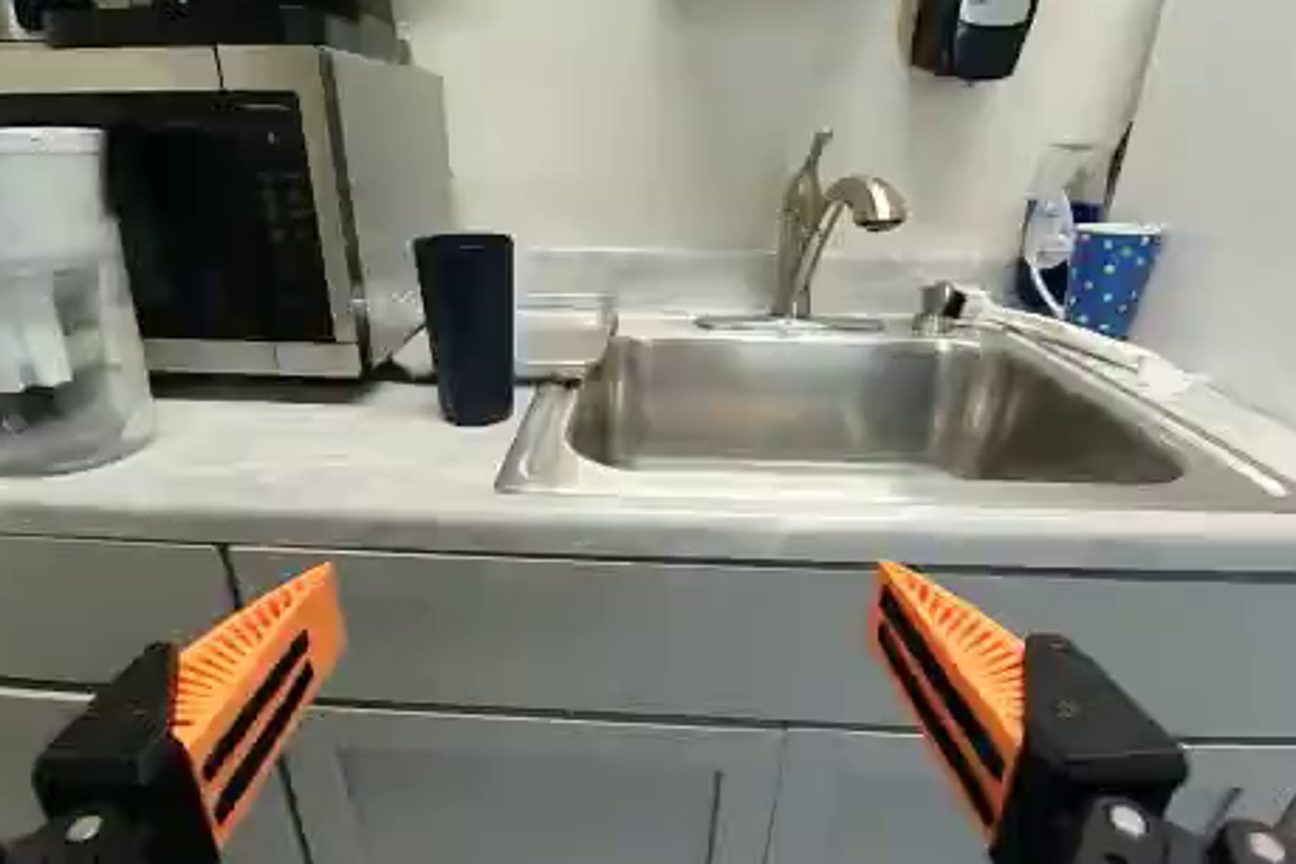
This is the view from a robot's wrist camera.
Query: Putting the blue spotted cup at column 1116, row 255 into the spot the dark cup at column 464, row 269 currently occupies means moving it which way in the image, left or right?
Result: Left.
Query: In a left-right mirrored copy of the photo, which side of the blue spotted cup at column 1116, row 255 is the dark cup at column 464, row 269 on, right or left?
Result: Right.
